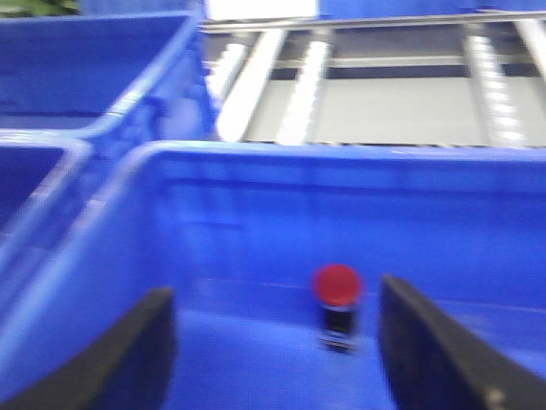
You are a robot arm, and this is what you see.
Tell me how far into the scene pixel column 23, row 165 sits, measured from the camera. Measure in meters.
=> Depth: 0.438 m.
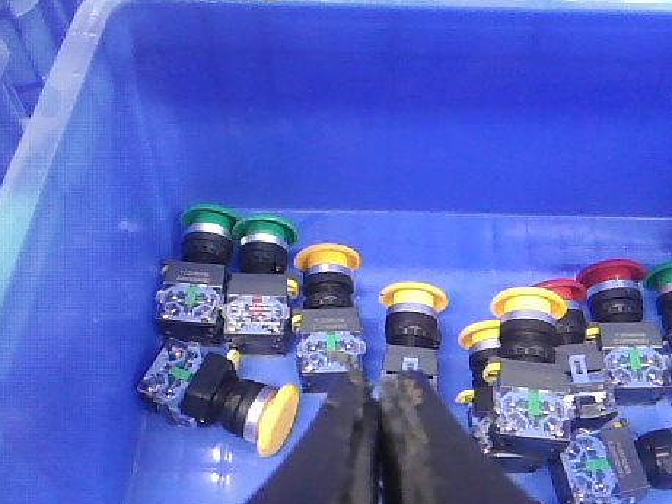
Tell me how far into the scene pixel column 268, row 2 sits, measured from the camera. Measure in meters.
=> Depth: 0.338 m.
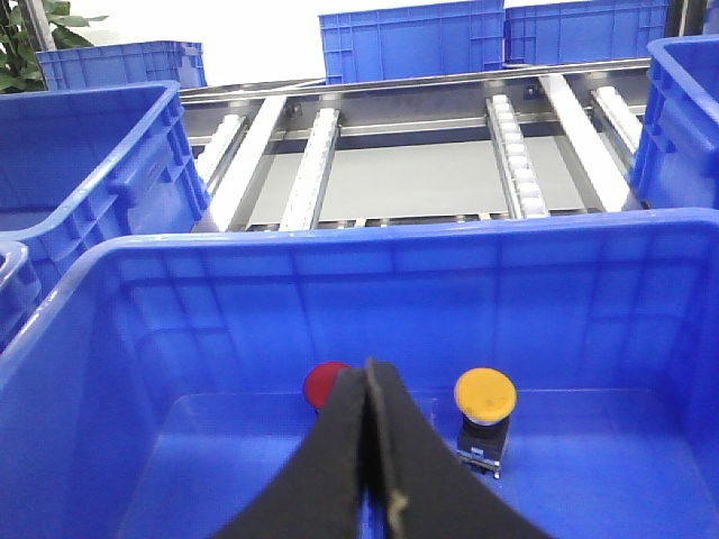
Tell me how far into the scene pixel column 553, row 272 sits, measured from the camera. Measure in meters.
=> Depth: 0.374 m.
